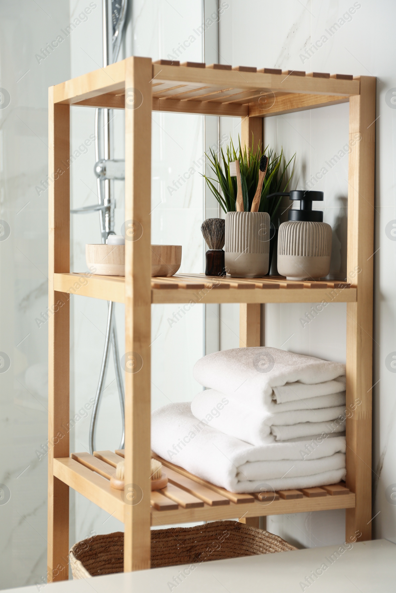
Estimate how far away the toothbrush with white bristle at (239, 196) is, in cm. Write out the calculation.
Endpoints: (233, 161), (239, 211)
Actual size ~ 8.3 cm
Size in pixels = sqrt((239 - 233)**2 + (211 - 161)**2) = 50 px
Focal length ~ 1360 px
Depth = focal length * actual size / size in pixels = 1360 * 8.3 / 50 = 225.8 cm
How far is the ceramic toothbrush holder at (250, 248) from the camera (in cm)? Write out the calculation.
Endpoints: (247, 211), (247, 277)
Actual size ~ 10.8 cm
Size in pixels = 277 - 211 = 66 px
Depth = focal length * actual size / size in pixels = 1360 * 10.8 / 66 = 222.5 cm
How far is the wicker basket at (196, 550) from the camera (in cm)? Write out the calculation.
Endpoints: (69, 563), (277, 536)
Actual size ~ 35.3 cm
Size in pixels = sqrt((277 - 69)**2 + (563 - 536)**2) = 210 px
Depth = focal length * actual size / size in pixels = 1360 * 35.3 / 210 = 228.6 cm
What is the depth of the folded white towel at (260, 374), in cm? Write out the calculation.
Endpoints: (193, 375), (344, 375)
Actual size ~ 24.4 cm
Size in pixels = 344 - 193 = 151 px
Depth = focal length * actual size / size in pixels = 1360 * 24.4 / 151 = 219.8 cm
